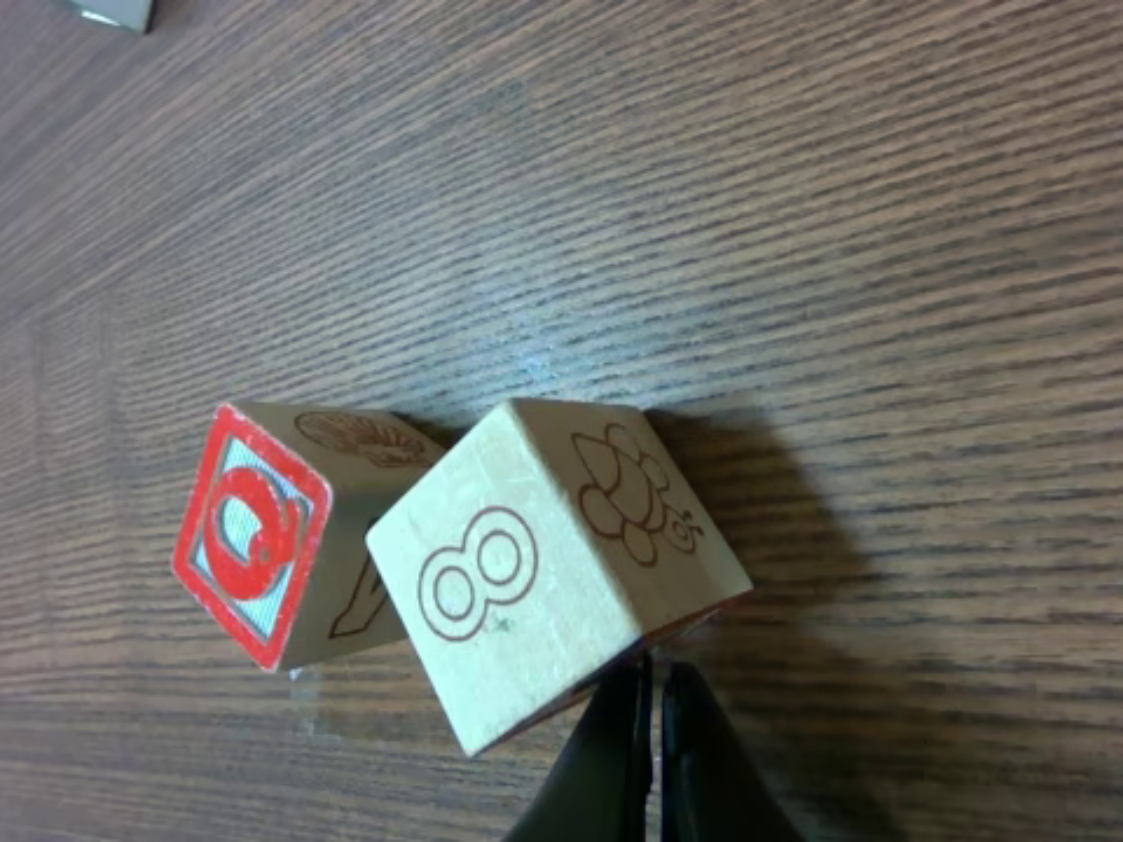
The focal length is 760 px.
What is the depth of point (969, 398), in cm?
8.9
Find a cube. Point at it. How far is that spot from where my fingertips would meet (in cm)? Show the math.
Where the fingertips would meet: at (653, 697), depth ≈ 9.5 cm
Cube: at (555, 560), depth ≈ 8.1 cm
Ahead = object depth − fingertip depth = 8.1 − 9.5 = -1.4 cm
Right of the fingertips ≈ -1.0 cm
Down from the fingertips ≈ -2.0 cm
Straight-line distance = √(ahead² + right² + down²) = √((-1.4)² + (-1.0)² + (-2.0)²) = 2.6 cm
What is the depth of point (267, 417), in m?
0.110
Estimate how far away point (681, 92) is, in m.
0.109
